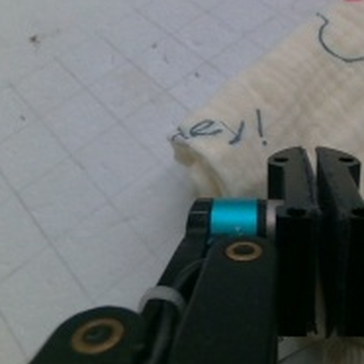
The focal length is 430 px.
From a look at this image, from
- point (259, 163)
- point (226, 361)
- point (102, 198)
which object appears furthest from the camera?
point (102, 198)

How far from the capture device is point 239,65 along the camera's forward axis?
0.515 ft

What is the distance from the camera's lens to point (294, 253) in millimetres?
76

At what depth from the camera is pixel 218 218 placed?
0.274 ft

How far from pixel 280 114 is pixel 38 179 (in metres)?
0.08

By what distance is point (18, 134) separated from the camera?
16.2cm

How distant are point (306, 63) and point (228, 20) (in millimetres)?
50

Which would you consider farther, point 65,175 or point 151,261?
point 65,175

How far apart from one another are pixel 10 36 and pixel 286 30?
116 millimetres

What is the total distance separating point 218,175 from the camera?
0.11 meters

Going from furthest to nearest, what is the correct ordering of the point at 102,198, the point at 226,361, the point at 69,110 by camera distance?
the point at 69,110
the point at 102,198
the point at 226,361

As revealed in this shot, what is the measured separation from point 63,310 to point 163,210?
37 mm

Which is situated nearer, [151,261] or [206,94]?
[151,261]

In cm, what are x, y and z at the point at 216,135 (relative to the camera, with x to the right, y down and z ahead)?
(1.0, -1.3, 11.9)

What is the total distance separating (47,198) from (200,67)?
0.07 m

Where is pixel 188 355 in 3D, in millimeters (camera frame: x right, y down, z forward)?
(1, 20, 52)

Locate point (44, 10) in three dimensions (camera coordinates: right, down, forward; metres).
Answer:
(-0.060, -0.076, 0.201)

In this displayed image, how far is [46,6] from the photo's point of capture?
7.93 inches

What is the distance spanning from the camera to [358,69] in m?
0.13

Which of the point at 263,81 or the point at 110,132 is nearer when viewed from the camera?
the point at 263,81

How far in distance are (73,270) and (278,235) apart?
71 millimetres

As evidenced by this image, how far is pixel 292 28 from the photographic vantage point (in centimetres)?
16.2

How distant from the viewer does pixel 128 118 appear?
155 mm
